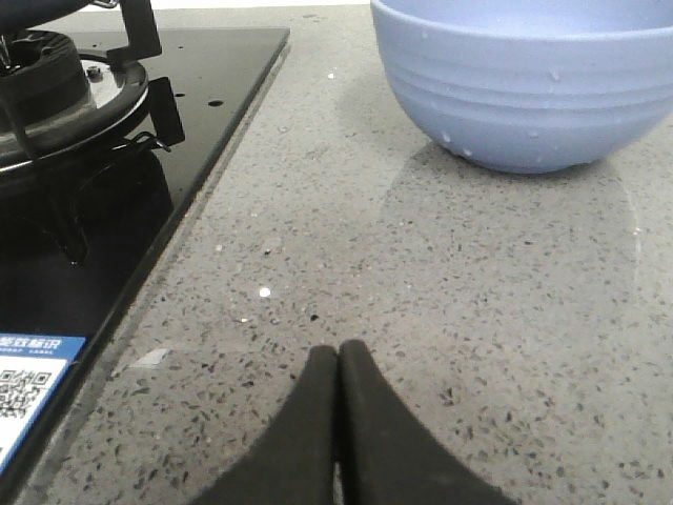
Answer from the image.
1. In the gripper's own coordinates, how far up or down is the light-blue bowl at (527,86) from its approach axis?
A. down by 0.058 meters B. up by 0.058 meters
B. up by 0.058 meters
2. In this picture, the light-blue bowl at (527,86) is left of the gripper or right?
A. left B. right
B. right
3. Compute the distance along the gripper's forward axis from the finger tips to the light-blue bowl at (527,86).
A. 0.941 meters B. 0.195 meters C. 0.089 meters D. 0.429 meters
C. 0.089 meters
